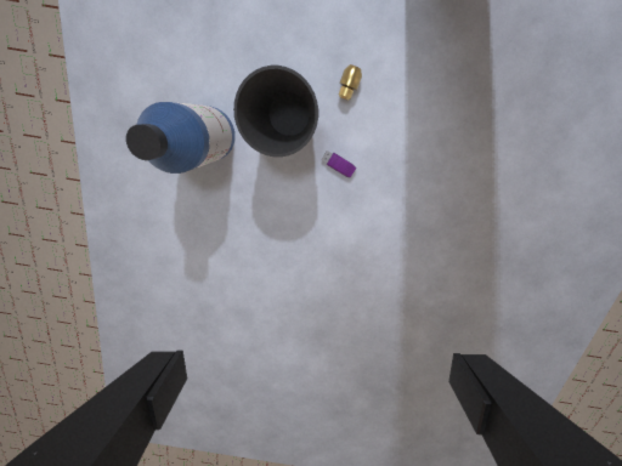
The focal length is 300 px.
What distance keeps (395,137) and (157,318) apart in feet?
1.561

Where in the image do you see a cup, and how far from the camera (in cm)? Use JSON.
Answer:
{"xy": [276, 111], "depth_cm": 38.7}

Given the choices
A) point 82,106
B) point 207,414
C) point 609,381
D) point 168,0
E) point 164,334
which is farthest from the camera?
point 609,381

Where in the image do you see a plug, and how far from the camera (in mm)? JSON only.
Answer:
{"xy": [339, 164], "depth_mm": 401}

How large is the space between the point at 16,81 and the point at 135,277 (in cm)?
143.6

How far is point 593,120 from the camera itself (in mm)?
376

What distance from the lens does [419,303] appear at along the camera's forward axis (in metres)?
0.481

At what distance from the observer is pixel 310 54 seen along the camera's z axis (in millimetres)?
366

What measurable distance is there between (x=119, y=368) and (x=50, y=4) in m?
1.451

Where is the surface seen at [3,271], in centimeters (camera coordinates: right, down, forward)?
(-165.0, 20.5, 162.7)

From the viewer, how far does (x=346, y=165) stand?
0.401 metres

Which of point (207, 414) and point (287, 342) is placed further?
point (207, 414)

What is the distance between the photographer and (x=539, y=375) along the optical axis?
1.700ft

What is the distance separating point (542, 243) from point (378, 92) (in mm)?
317

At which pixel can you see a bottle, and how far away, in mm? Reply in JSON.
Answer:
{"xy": [180, 136], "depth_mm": 283}

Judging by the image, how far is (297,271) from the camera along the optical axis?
0.472 meters

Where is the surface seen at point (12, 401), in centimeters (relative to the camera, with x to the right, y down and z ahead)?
(-194.6, 109.8, 198.2)

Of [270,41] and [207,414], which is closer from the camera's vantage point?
[270,41]

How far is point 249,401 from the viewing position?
0.575 metres

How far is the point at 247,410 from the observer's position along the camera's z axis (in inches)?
23.01
